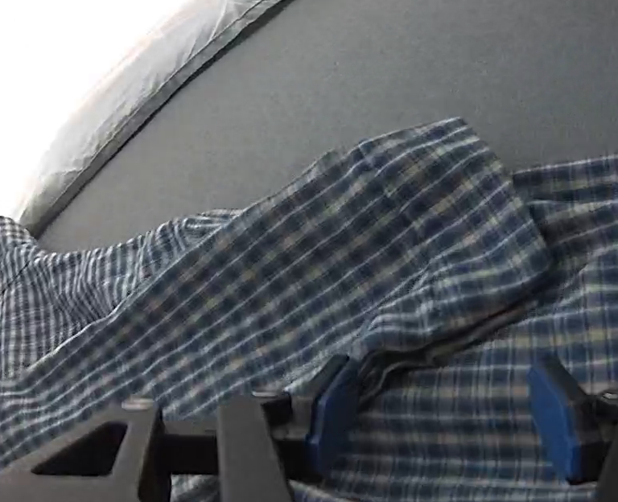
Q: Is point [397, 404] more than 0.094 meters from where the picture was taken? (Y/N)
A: Y
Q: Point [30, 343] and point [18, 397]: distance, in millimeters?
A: Approximately 67 millimeters
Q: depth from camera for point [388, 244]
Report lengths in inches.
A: Approximately 9.2 inches
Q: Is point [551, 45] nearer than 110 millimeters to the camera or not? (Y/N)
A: N
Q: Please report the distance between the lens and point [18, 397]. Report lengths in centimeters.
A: Approximately 33.0 centimeters
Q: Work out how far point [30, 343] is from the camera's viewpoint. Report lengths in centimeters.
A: Approximately 39.0 centimeters
